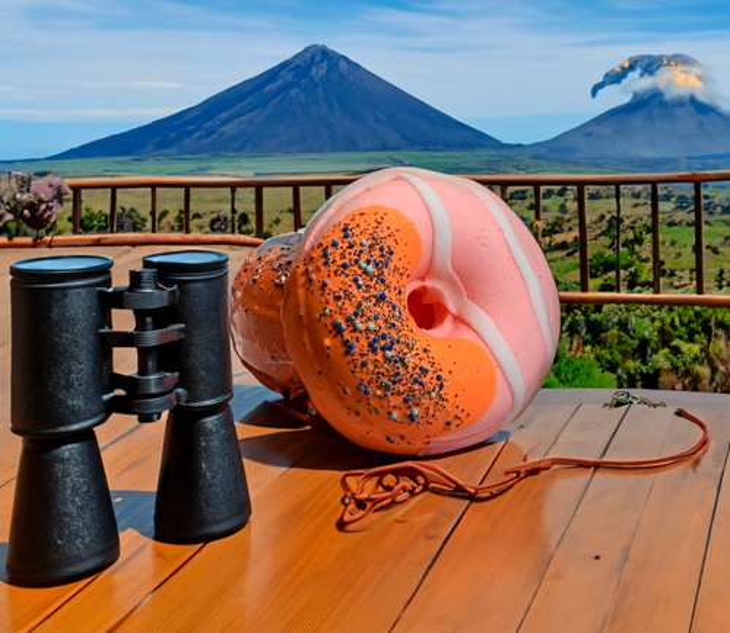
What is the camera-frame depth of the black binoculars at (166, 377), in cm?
94.2
